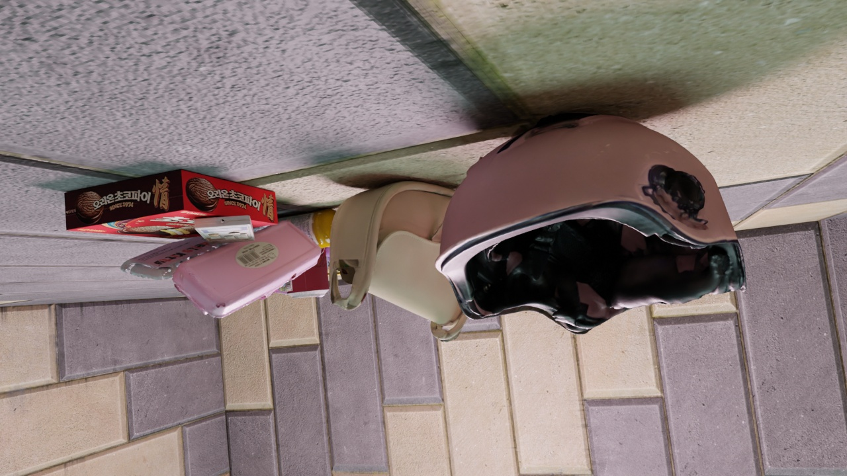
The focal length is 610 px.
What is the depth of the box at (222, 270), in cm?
72.7
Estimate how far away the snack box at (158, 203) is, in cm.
61.8
